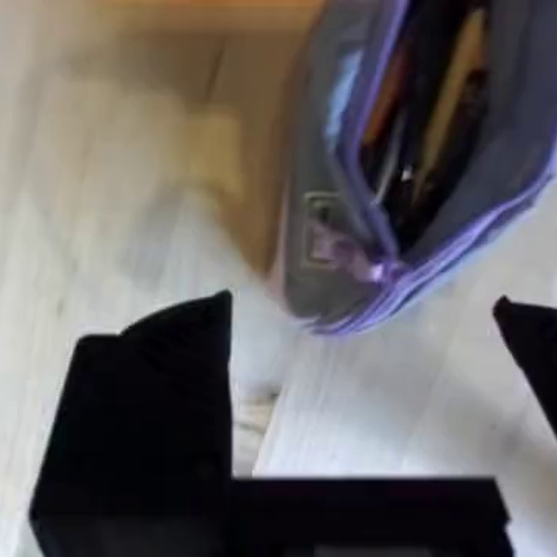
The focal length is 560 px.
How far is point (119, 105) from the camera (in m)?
0.325
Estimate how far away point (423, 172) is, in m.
0.303
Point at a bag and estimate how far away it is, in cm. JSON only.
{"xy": [489, 59], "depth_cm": 28.9}
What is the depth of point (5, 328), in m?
0.356
